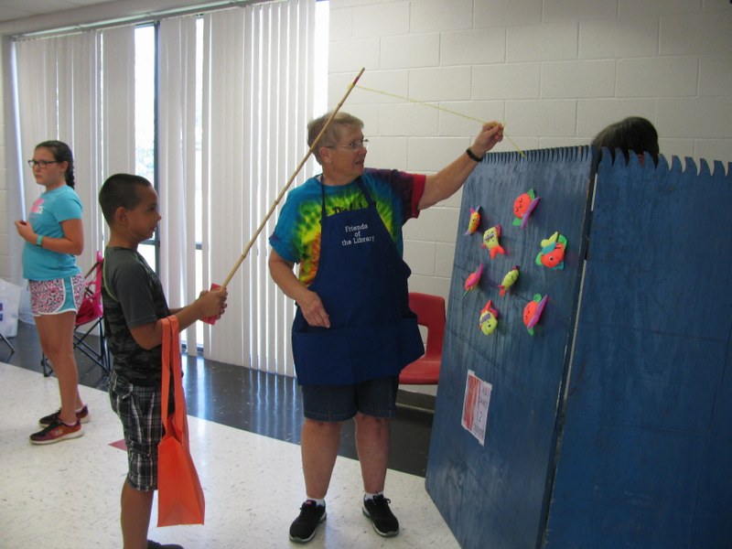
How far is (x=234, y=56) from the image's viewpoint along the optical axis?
414 centimetres

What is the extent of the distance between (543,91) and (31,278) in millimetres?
2637

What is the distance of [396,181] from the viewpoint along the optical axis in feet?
6.96

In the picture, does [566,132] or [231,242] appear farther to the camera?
[231,242]

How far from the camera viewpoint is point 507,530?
1.88 metres

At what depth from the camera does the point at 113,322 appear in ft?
6.01

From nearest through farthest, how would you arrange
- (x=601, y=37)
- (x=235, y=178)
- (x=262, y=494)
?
1. (x=262, y=494)
2. (x=601, y=37)
3. (x=235, y=178)

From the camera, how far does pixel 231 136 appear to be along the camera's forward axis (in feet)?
13.8

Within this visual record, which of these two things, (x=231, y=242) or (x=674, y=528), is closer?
(x=674, y=528)

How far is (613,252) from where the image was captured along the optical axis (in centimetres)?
158

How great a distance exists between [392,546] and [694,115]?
7.59 feet

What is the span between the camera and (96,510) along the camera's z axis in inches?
95.3

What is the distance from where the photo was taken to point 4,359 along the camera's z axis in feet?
14.1

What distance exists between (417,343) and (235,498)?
102 cm

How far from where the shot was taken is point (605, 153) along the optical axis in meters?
1.57

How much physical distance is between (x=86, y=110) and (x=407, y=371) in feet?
11.8

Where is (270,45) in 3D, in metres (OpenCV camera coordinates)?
(-0.60, -1.43, 3.98)

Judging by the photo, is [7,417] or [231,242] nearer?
[7,417]

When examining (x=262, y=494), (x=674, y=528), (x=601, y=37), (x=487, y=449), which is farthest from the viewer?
(x=601, y=37)

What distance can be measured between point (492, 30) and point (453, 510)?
2345mm

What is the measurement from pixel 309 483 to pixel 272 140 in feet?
7.98

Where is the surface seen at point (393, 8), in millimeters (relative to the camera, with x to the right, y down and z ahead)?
(154, -1470, 3521)

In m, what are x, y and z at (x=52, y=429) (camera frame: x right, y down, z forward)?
(-1.49, 0.74, 3.03)
